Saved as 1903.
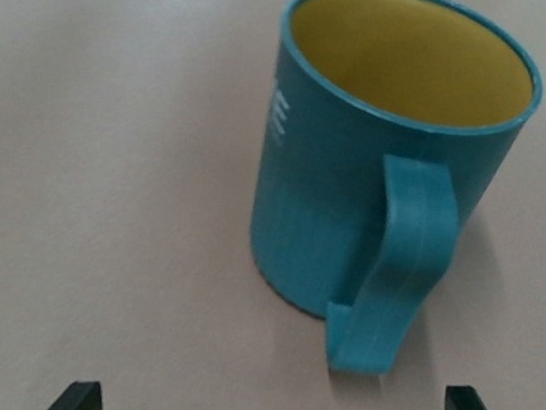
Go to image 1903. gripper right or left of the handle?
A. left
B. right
A. left
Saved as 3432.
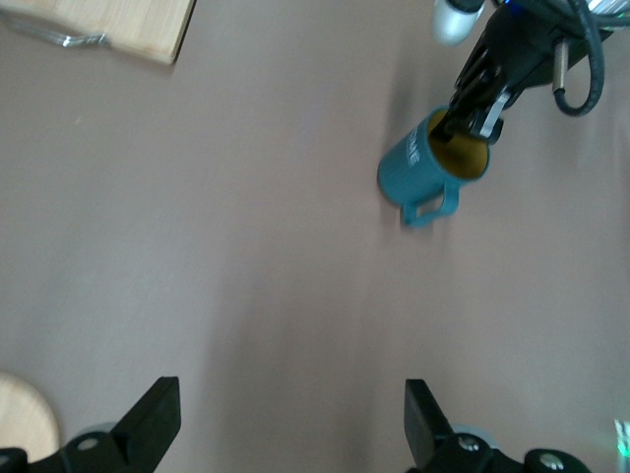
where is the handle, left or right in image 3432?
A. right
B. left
A. right
